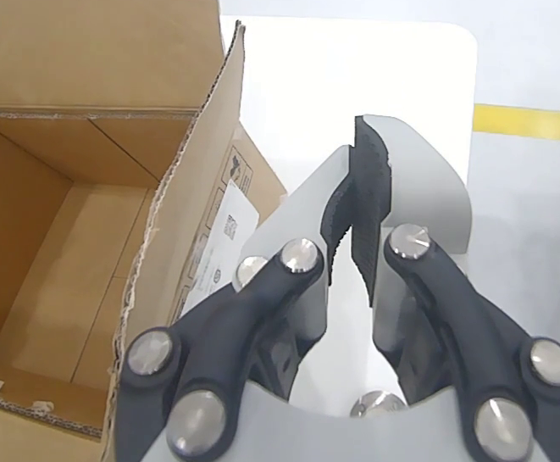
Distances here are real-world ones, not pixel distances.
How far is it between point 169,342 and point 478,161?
112.6 cm

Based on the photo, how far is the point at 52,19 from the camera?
1.194 ft

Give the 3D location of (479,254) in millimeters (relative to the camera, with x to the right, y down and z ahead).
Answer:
(482, 69, 966)

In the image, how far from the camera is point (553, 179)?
3.155 ft

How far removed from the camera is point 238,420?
0.07m

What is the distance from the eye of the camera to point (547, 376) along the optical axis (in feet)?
0.21

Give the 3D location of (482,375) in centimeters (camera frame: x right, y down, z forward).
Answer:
(3.3, 2.4, 6.7)

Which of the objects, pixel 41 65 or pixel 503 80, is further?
pixel 503 80

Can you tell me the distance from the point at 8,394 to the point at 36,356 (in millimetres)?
168

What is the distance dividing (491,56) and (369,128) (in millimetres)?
1321

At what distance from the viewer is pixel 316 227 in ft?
0.33

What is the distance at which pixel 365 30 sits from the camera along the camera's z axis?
1.768 feet

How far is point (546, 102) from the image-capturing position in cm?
103.4

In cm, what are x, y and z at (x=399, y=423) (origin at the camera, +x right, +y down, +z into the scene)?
(1.8, 2.9, 6.6)

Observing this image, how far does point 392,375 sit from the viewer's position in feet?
1.27

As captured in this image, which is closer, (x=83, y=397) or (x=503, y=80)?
(x=83, y=397)

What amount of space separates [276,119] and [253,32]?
17.7 centimetres

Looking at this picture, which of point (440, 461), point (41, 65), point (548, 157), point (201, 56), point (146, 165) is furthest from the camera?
point (548, 157)

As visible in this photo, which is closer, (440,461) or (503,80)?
(440,461)

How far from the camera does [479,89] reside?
3.658 ft

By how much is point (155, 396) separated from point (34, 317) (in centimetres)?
51.8

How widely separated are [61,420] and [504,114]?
1173mm

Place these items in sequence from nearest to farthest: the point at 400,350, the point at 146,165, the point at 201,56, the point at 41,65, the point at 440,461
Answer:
the point at 440,461
the point at 400,350
the point at 201,56
the point at 41,65
the point at 146,165
